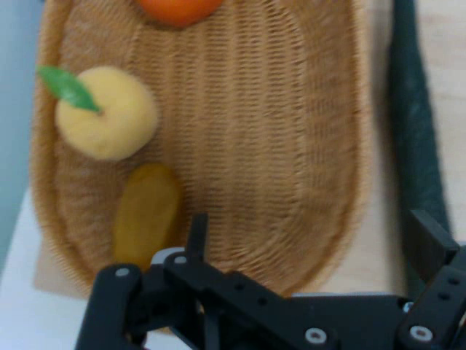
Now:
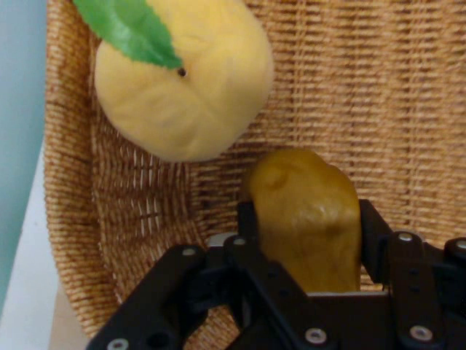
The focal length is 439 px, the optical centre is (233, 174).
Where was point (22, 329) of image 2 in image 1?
[12, 277]
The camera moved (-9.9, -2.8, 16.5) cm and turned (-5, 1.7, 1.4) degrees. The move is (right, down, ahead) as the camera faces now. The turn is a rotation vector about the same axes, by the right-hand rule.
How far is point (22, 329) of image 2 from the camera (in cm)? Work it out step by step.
Match in image 1: (12, 277)
Lens distortion: small
With the camera's turn undone = (12, 277) rotated by (5, -1.7, -1.4) degrees = (2, 244)
Parallax in y = 244 - 329 = -85 px
Pixels from centre = 244 - 174 = 70 px
Depth = (focal length * move down - pixels from centre * move ahead) / parallax = (439 * (-2.8) - 70 * 16.5) / (-85) = (-1229.2 - 1155) / (-85) = -2384.2 / (-85) = 28.0 cm
